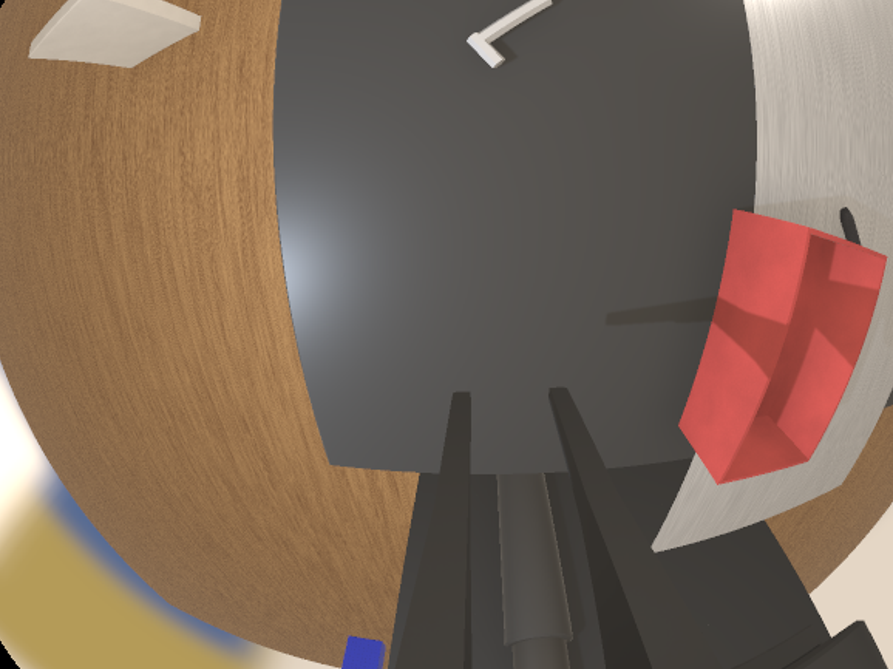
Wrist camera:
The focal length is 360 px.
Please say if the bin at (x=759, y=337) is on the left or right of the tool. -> Right
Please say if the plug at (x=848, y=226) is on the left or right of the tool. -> Right
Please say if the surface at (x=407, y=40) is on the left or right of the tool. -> Left
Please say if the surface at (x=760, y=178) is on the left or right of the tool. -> Right
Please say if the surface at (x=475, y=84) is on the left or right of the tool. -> Left
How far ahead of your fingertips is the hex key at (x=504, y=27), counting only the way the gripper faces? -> 50 mm
